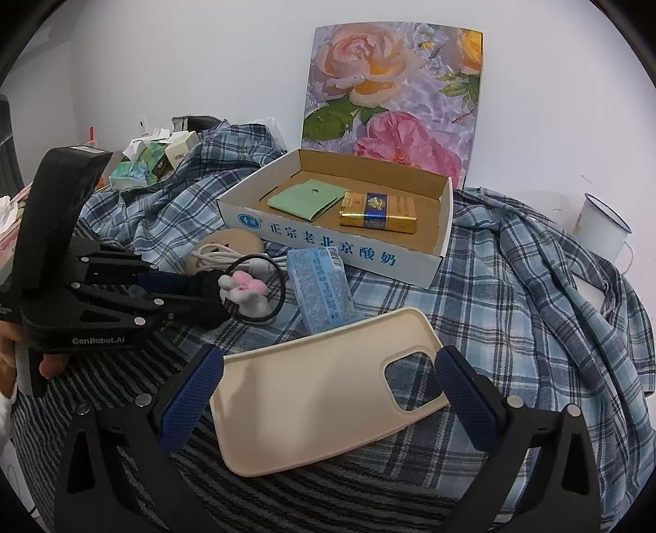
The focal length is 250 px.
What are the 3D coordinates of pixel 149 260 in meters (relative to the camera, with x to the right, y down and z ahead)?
(-0.210, -0.017, 0.245)

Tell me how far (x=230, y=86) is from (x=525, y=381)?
755 millimetres

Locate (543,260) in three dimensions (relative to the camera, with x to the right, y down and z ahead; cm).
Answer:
(24.6, -1.6, 20.8)

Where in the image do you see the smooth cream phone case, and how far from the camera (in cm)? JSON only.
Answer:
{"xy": [324, 402], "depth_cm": 12.8}

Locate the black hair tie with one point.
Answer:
(275, 304)

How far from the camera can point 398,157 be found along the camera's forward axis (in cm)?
35.5

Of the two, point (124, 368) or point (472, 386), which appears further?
point (124, 368)

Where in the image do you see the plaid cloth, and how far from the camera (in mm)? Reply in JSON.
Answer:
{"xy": [513, 287], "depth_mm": 195}

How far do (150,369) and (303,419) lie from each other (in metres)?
0.114

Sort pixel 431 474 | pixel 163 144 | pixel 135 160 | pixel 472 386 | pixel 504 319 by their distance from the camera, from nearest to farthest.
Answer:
pixel 472 386 < pixel 431 474 < pixel 504 319 < pixel 135 160 < pixel 163 144

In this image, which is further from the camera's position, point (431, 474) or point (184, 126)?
point (184, 126)

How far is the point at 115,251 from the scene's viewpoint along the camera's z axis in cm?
15.9

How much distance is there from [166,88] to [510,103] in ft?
3.141

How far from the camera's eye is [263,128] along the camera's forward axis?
1.491 feet

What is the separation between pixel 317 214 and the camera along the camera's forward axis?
290mm

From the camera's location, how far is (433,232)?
0.272 m

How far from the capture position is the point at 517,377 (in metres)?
0.137

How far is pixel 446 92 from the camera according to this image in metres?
0.268

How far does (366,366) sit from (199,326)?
0.439 ft

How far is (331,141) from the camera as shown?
398 millimetres
